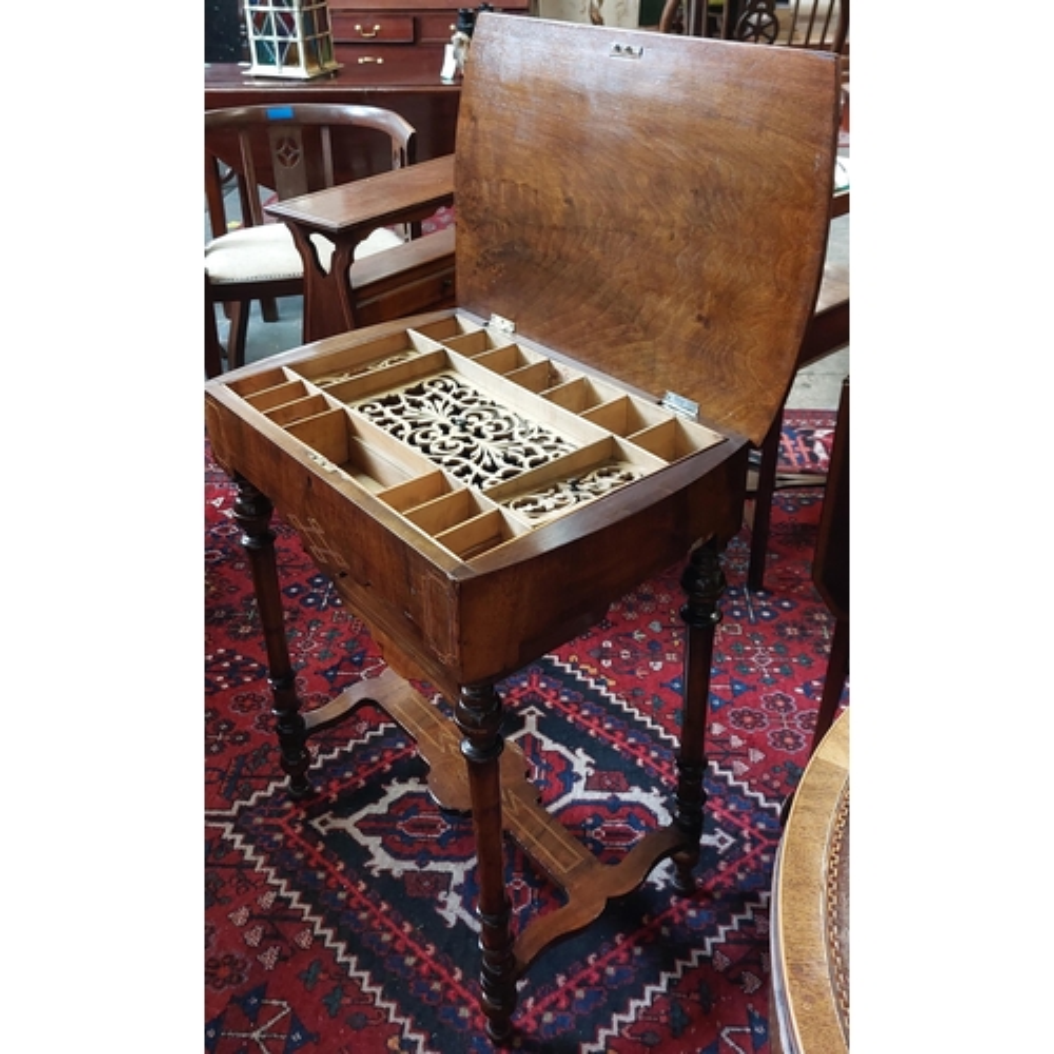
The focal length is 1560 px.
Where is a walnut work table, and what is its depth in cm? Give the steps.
Position in the image: (553, 418)
Edge pixels: (494, 1033), (679, 38)
Size in pixels = √((679 - 494)² + (1033 - 38)²) = 1012 px
Real size ≈ 112.4 cm
Depth = focal length × real size / size in pixels = 1560 × 112.4 / 1012 = 173.3 cm
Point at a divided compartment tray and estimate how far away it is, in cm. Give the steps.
Position in the image: (469, 428)
Edge pixels: (228, 386), (717, 441)
Size in pixels = √((717 - 228)² + (441 - 386)²) = 492 px
Real size ≈ 55.7 cm
Depth = focal length × real size / size in pixels = 1560 × 55.7 / 492 = 176.6 cm
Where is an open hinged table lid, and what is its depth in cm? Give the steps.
Position in the image: (650, 205)
Edge pixels: (473, 41), (797, 344)
Size in pixels = √((797 - 473)² + (344 - 41)²) = 444 px
Real size ≈ 49.7 cm
Depth = focal length × real size / size in pixels = 1560 × 49.7 / 444 = 174.6 cm
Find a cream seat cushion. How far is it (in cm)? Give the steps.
Position in the image: (275, 254)
Edge pixels: (205, 260), (401, 241)
Size in pixels = √((401 - 205)² + (260 - 241)²) = 197 px
Real size ≈ 38.3 cm
Depth = focal length × real size / size in pixels = 1560 × 38.3 / 197 = 303.3 cm
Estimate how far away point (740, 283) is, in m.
1.67
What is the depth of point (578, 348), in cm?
185.4
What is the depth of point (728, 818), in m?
2.16
